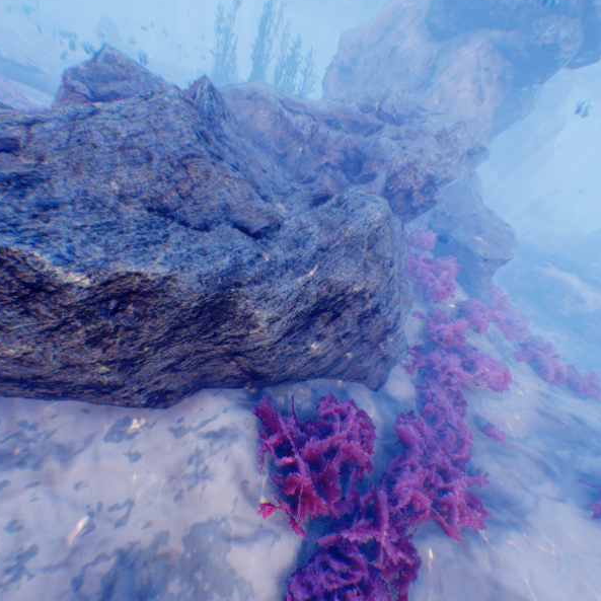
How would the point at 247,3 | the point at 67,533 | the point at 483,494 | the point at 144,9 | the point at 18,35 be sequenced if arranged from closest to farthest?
the point at 67,533
the point at 483,494
the point at 18,35
the point at 144,9
the point at 247,3

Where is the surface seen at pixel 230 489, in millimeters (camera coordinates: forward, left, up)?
(4143, 914, -2462)

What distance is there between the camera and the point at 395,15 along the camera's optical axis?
1707 cm

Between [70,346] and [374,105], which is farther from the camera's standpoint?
[374,105]

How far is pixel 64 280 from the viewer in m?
3.03

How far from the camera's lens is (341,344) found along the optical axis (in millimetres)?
5440

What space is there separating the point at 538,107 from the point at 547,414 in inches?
1086

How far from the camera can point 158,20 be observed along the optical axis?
58.8 m

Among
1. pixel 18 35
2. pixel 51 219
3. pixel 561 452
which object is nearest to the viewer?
pixel 51 219

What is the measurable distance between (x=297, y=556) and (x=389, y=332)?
13.9 feet

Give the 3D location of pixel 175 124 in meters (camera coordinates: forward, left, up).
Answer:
(4.78, 1.83, 2.57)

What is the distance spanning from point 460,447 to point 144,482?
6182 millimetres

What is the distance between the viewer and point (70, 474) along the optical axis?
4073 mm

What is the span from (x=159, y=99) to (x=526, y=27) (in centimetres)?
1597

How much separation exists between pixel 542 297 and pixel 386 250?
751 inches

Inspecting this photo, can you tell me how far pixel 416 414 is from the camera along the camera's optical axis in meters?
7.51

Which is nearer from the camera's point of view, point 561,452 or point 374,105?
point 561,452

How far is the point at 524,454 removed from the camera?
745cm

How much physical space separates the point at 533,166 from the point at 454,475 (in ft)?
120

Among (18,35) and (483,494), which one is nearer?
(483,494)

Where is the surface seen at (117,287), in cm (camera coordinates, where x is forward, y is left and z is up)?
(328, 187, 13)

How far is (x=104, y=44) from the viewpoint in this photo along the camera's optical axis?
15250 mm

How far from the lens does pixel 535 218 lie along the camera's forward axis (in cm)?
3250
